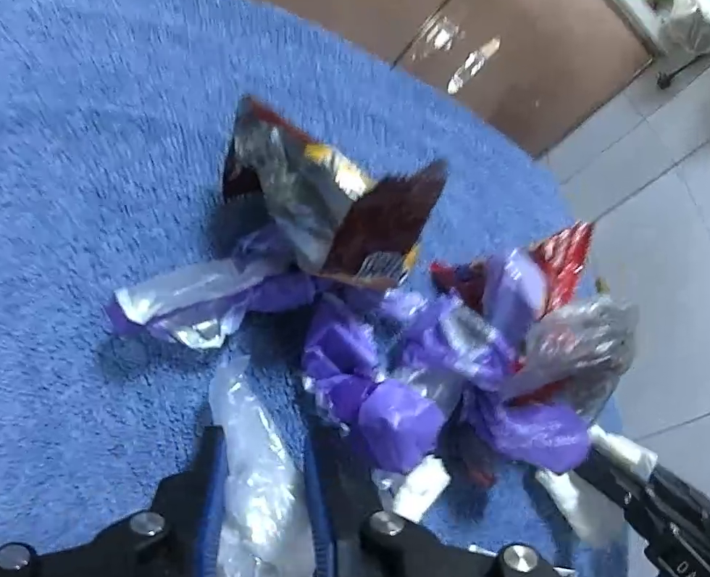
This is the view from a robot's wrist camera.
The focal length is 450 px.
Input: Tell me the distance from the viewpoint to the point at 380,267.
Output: around 5.2 in
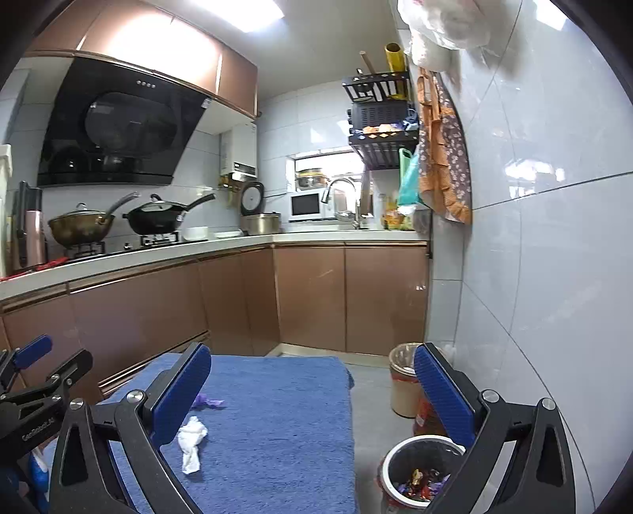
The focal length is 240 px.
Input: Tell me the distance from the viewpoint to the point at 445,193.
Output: around 32.5 in
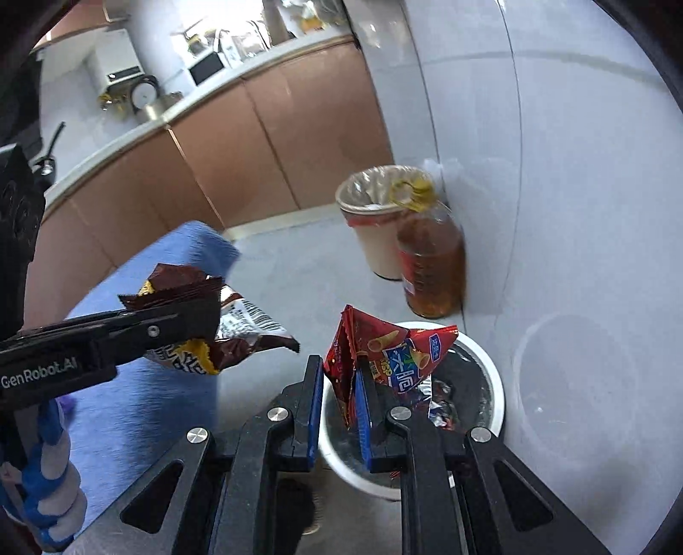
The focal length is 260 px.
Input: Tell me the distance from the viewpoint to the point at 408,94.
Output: around 21.9 in
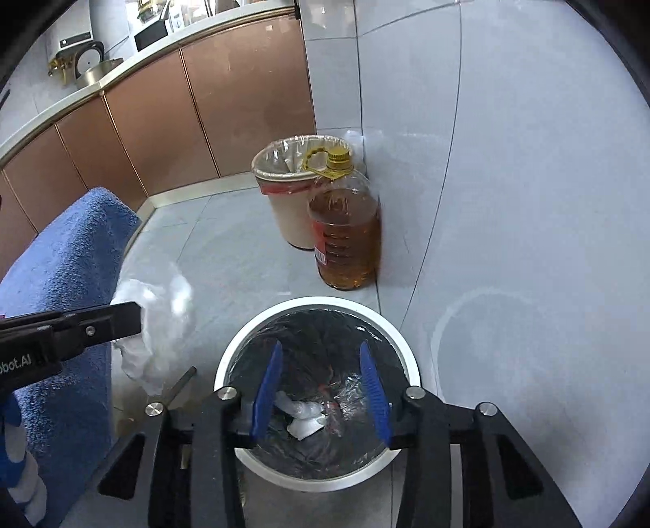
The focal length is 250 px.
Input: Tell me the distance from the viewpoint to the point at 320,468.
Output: around 9.3 in
